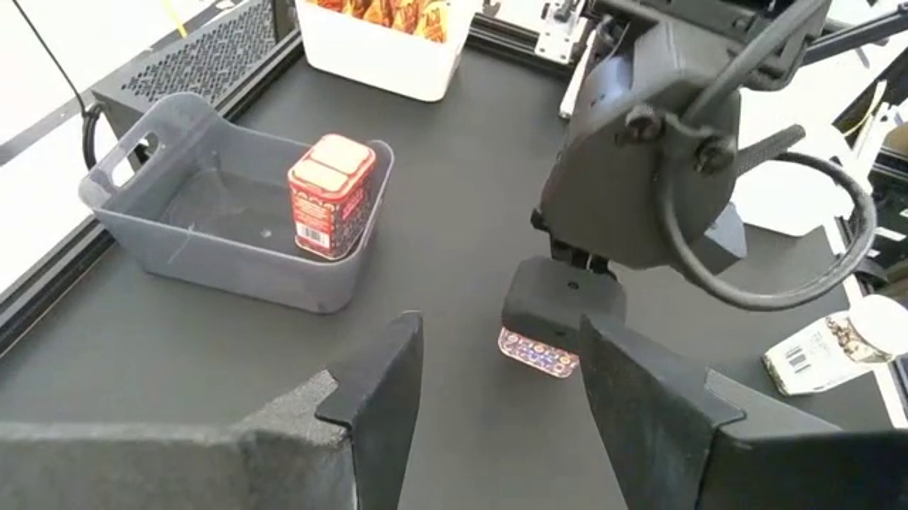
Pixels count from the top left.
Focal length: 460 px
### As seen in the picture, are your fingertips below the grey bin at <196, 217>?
yes

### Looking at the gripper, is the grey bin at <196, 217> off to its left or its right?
left

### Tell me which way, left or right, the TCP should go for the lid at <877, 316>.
right

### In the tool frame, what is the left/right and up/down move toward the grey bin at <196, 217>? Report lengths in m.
left by 0.243 m, down by 0.048 m

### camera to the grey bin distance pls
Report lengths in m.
around 0.406 m

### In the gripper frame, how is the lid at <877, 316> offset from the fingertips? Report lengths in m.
right by 0.309 m, down by 0.104 m, forward by 0.215 m

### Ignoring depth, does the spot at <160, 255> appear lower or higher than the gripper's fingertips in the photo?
higher

